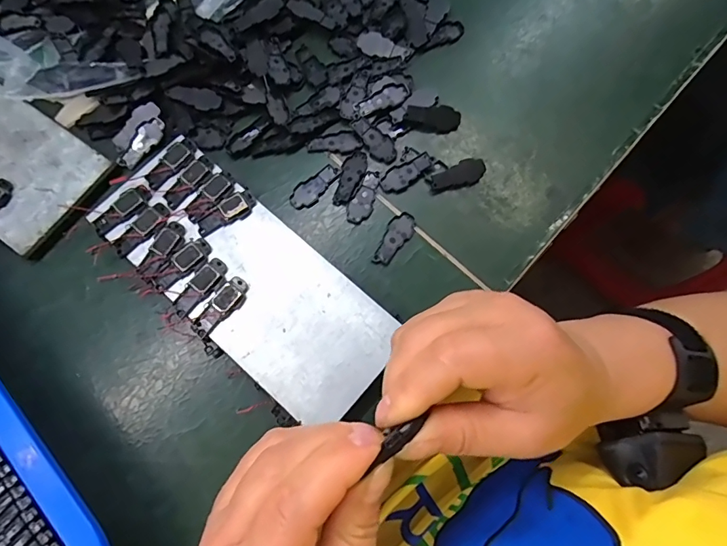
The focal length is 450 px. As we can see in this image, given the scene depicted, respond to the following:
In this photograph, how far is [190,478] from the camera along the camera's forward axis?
0.25 m

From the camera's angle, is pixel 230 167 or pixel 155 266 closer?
pixel 155 266

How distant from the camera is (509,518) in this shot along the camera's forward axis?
22.6 centimetres

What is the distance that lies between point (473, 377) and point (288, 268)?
14.2 centimetres

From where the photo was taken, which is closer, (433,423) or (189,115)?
(433,423)

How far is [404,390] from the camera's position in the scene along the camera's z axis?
17.2 centimetres

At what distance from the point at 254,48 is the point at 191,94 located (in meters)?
0.06

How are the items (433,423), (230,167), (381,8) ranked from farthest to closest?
(381,8), (230,167), (433,423)

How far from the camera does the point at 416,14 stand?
1.107 feet

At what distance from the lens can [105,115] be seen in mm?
308

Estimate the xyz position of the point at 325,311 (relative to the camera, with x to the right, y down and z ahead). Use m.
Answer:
(-0.022, 0.023, 0.263)

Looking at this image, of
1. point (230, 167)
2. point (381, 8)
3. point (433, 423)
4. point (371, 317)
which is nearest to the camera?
point (433, 423)

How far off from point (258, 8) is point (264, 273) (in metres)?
0.20

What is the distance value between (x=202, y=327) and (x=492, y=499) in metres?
0.19

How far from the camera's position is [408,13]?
33.7 cm

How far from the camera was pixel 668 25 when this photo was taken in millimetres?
354

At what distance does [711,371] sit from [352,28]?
12.82 inches

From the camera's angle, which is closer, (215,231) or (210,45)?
(215,231)

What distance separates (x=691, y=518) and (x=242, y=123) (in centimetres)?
32.6

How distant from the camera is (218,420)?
0.26m

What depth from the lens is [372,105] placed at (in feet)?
1.02

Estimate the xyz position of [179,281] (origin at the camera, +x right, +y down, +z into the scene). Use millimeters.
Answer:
(-109, 5, 264)

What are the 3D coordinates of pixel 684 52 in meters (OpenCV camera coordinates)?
(0.249, -0.171, 0.346)
